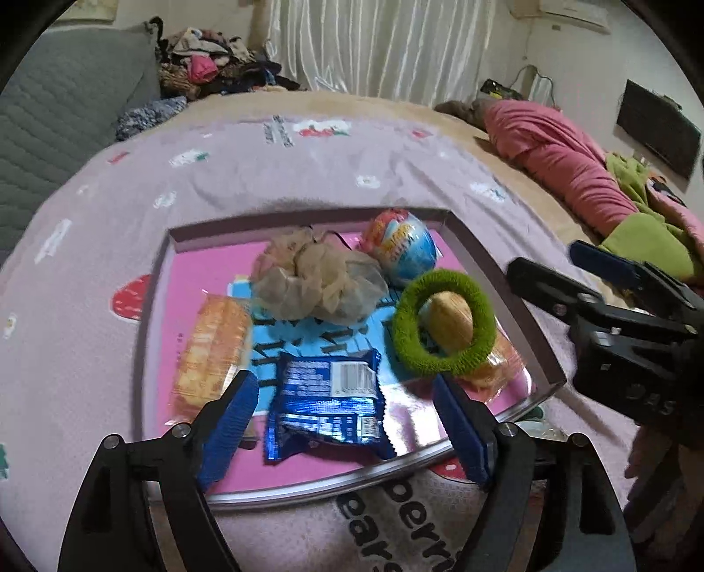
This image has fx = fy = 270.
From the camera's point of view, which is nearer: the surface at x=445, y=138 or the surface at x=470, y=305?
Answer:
The surface at x=470, y=305
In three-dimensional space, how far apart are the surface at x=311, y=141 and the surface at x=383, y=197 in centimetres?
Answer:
About 23.6cm
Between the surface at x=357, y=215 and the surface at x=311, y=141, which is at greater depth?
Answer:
The surface at x=311, y=141
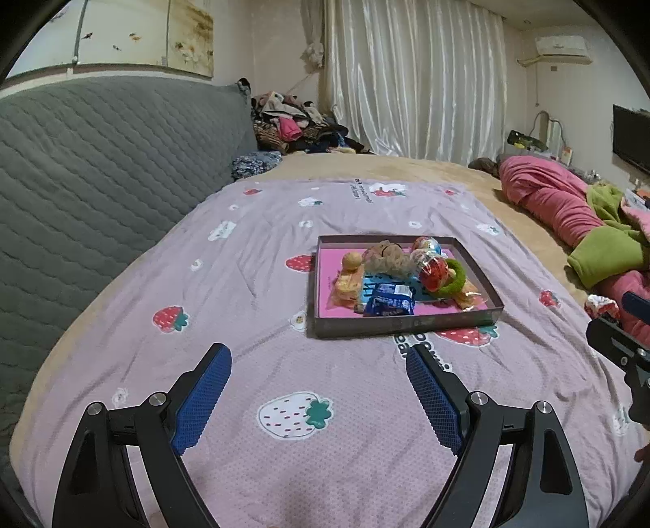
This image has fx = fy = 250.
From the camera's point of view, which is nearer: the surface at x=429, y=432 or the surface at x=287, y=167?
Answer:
The surface at x=429, y=432
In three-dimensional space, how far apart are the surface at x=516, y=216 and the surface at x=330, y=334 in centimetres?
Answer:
About 86.8cm
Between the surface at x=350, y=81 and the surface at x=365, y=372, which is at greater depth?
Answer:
The surface at x=350, y=81
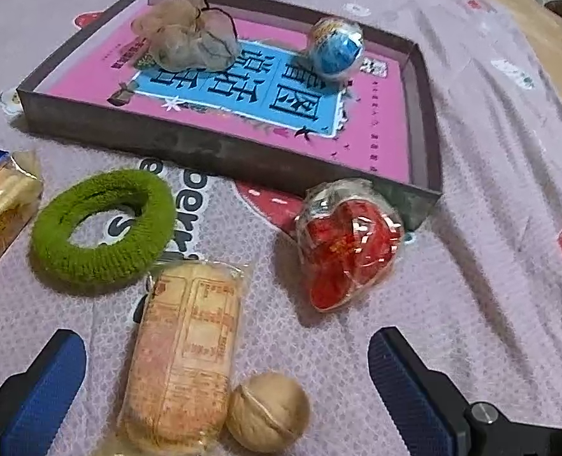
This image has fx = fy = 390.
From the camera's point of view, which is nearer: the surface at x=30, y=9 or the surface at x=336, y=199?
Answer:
The surface at x=336, y=199
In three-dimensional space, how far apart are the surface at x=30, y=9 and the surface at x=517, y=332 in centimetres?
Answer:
About 56.8cm
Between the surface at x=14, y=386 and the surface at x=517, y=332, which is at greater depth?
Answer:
The surface at x=517, y=332
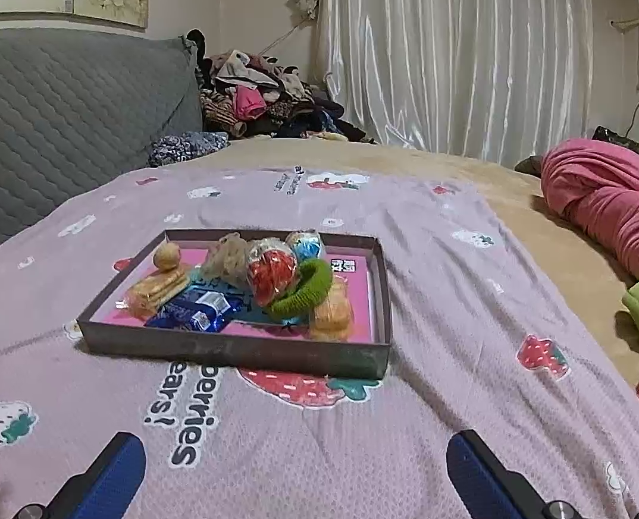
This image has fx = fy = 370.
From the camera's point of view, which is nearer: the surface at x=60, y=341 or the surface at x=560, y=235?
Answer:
The surface at x=60, y=341
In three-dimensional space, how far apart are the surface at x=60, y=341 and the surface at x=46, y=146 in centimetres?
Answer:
About 74.8cm
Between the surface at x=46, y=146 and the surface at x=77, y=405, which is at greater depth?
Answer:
The surface at x=46, y=146
